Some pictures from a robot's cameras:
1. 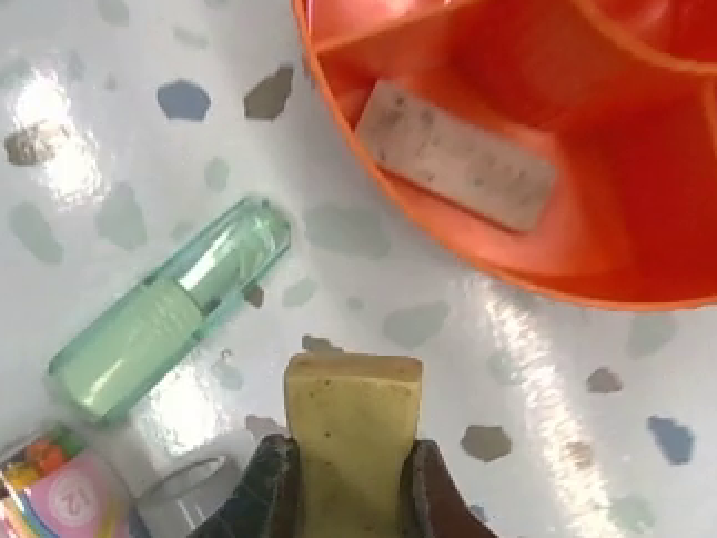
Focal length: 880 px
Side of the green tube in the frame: left.
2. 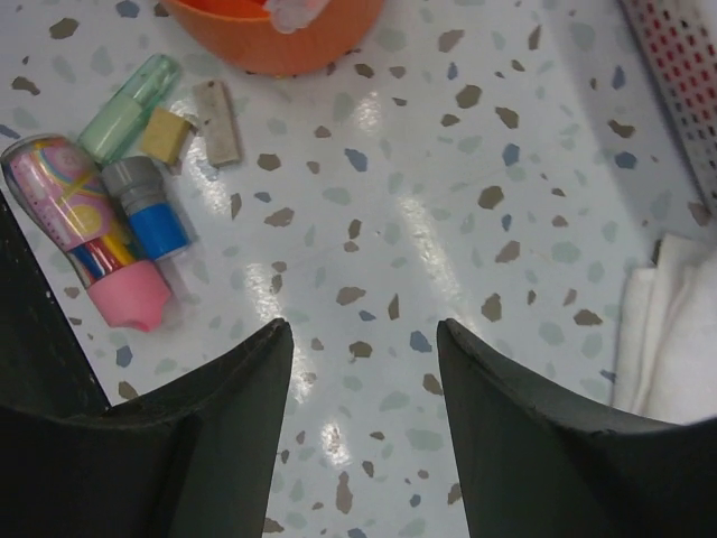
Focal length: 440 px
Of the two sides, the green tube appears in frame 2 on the left.
